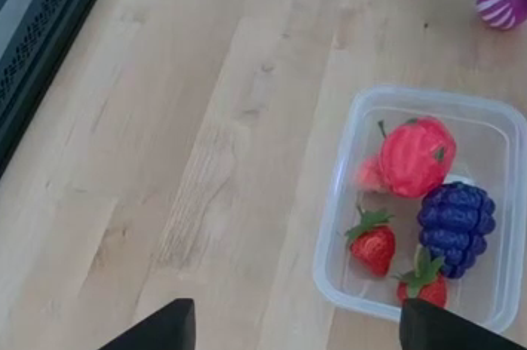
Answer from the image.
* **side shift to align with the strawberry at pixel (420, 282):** right by 97 millimetres
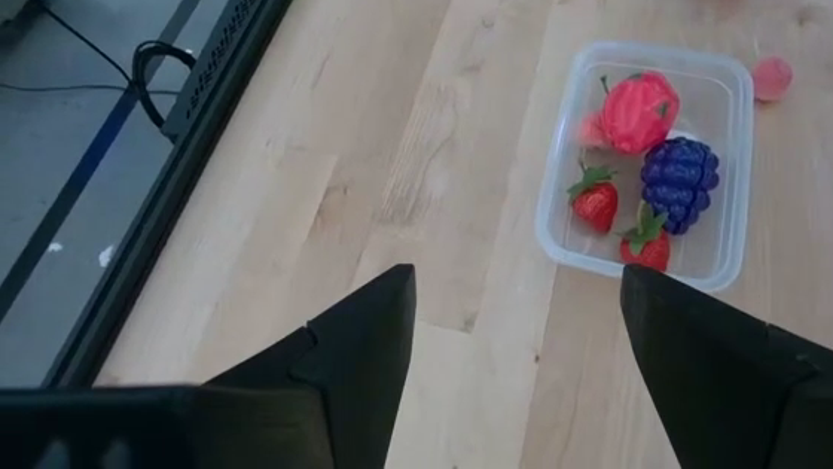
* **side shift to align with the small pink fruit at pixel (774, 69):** right by 211 millimetres
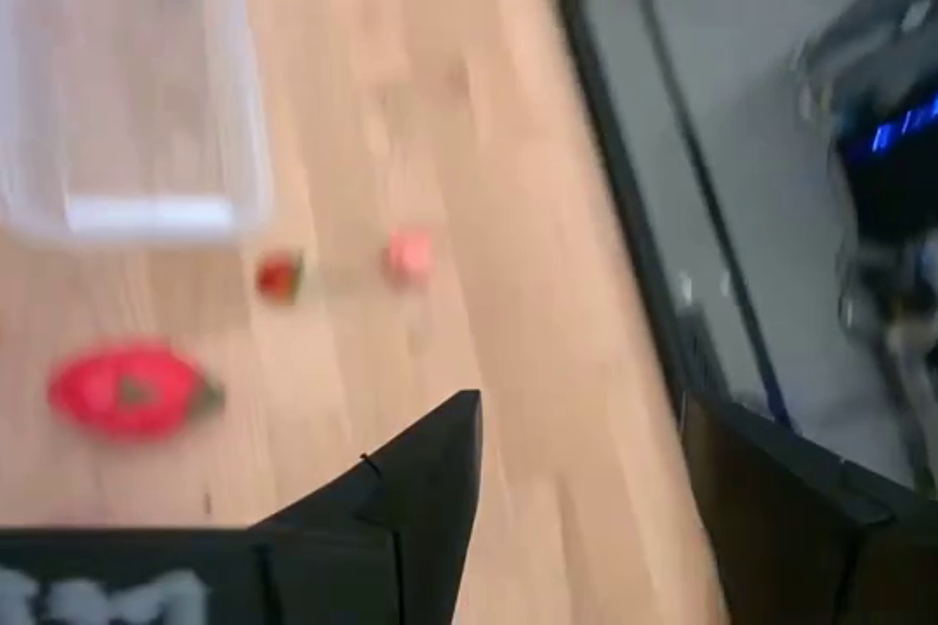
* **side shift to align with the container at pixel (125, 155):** left by 248 millimetres
